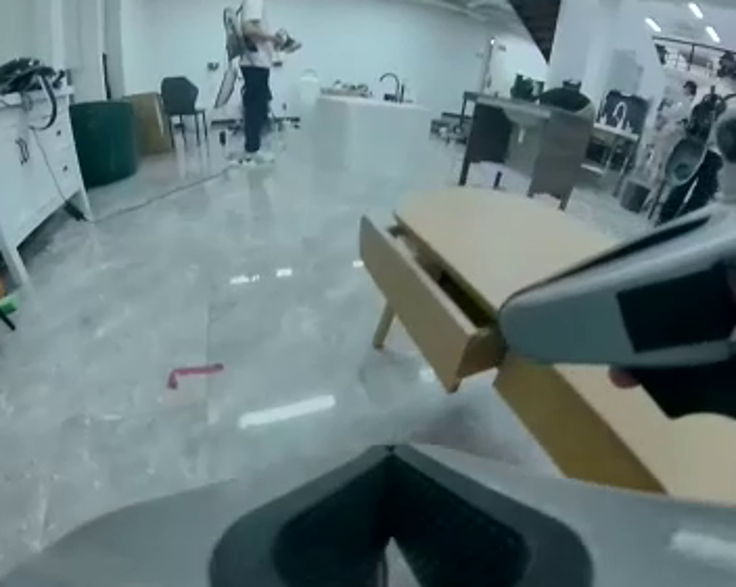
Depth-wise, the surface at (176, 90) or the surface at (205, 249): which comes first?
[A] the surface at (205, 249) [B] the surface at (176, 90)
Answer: A
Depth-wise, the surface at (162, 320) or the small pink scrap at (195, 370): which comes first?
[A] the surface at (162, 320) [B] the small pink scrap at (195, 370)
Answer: B
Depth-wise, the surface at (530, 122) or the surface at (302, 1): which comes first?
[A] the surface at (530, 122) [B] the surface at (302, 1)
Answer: A
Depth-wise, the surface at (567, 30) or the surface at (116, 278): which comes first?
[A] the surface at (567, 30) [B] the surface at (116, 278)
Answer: B
